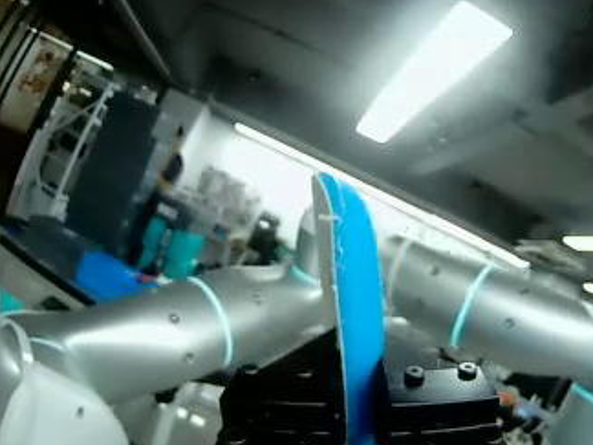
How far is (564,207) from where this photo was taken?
369.8 centimetres

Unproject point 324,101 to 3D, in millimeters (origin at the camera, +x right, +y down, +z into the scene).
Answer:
(314, -1421, 4415)

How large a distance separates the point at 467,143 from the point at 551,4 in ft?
5.822

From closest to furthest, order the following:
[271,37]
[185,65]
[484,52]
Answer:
1. [484,52]
2. [271,37]
3. [185,65]

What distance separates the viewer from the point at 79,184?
1.616 metres

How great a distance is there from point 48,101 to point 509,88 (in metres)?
4.373

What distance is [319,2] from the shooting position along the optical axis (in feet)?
9.052

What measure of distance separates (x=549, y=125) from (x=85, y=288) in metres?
3.054

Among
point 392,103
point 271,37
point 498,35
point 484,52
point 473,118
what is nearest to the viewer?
point 498,35

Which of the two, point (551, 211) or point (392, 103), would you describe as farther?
point (551, 211)

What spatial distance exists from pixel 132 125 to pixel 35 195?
8.588ft

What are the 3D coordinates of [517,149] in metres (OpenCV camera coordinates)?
(2.099, -0.691, 3.236)

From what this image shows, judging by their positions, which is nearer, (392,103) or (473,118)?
(392,103)

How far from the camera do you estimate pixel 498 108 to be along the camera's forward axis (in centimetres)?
281.1

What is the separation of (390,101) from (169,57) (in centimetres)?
305.9

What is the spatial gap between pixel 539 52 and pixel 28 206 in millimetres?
4704

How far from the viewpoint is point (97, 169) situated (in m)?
1.621

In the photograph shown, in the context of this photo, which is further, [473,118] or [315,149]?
[315,149]

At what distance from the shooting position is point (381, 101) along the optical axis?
2.587 metres

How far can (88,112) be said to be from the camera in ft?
11.596

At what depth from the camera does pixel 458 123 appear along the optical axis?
11.078 ft

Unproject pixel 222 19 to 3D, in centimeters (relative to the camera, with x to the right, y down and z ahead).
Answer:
(-86.7, -214.1, 370.7)

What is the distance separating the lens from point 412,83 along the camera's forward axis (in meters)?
2.151
